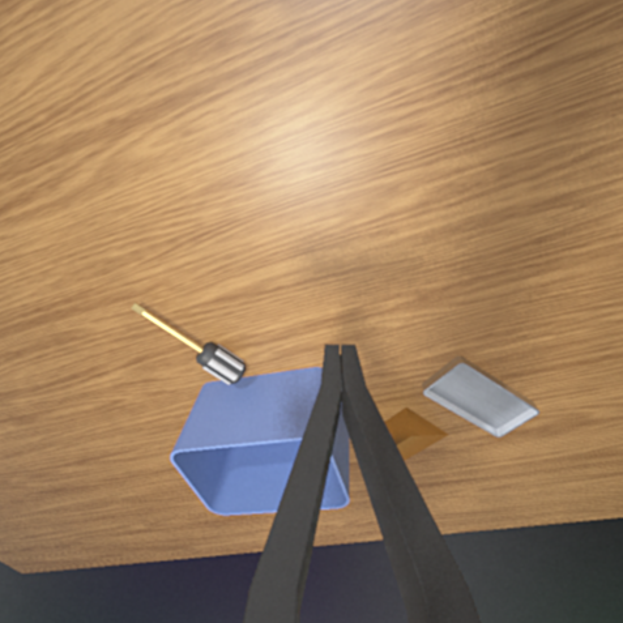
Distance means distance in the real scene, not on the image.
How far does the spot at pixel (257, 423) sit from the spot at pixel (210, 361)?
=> 6.8cm
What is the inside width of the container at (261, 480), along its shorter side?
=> 10.0cm
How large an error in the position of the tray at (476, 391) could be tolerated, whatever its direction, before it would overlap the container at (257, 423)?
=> 8.1cm
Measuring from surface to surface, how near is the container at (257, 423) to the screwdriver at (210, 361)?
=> 1.0cm
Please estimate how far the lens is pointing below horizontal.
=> 54°
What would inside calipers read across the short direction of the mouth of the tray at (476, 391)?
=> 4.7cm
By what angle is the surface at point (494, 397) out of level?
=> 0°
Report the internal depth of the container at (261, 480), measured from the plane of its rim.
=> 7.4cm
